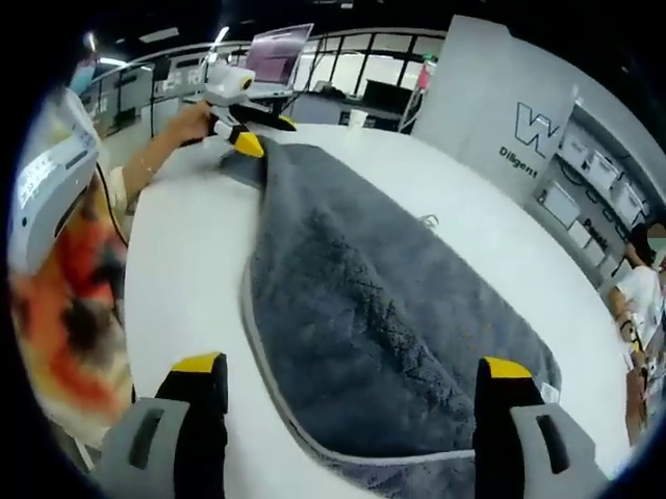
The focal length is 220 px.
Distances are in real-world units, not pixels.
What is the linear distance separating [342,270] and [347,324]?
0.182ft

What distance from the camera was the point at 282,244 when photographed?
0.237 metres

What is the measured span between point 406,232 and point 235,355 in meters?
0.269

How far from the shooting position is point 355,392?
14.7cm

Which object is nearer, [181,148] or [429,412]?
[429,412]

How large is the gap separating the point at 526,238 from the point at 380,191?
0.479 metres

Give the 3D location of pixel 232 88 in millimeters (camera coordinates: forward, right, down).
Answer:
(236, -180, -271)

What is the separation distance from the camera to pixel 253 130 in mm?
565

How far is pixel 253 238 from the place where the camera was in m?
0.240

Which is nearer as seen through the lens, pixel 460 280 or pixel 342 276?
pixel 342 276

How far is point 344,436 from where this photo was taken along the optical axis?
0.395ft

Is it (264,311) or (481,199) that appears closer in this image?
(264,311)

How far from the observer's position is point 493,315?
23.4 centimetres

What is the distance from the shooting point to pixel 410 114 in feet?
7.513

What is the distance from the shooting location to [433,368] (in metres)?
0.160

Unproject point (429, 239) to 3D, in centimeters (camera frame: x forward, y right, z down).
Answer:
(31.5, 12.7, -2.9)

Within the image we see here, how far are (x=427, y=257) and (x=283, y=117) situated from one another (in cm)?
36.9

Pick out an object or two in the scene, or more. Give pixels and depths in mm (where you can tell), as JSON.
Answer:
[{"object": "towel", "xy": [385, 312], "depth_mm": 185}, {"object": "laptop", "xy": [273, 64]}]
